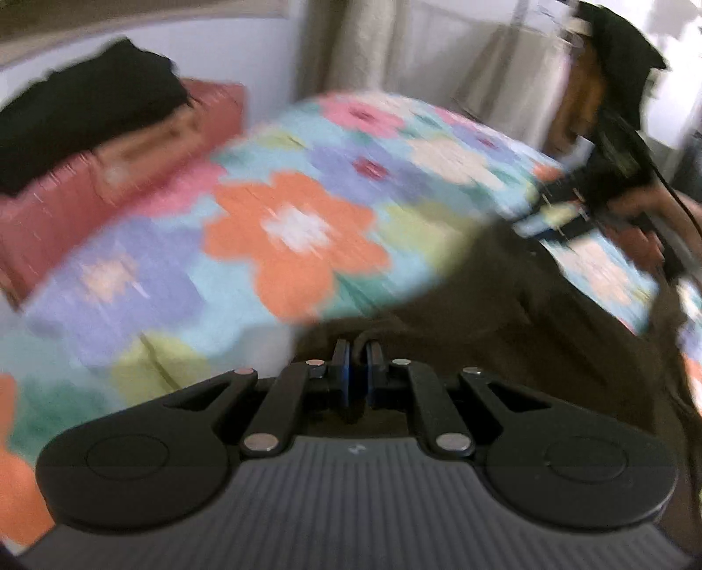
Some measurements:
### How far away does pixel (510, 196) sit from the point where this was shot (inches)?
Maybe 18.2 in.

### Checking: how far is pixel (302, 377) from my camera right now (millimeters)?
About 91 mm.

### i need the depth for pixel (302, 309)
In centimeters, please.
It's roughly 23.9 cm from the lens.

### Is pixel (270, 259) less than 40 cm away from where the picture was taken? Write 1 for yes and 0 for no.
1

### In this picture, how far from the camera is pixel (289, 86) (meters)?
About 1.049 m from the camera.

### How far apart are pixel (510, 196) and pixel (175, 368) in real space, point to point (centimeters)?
Approximately 48.6 cm.

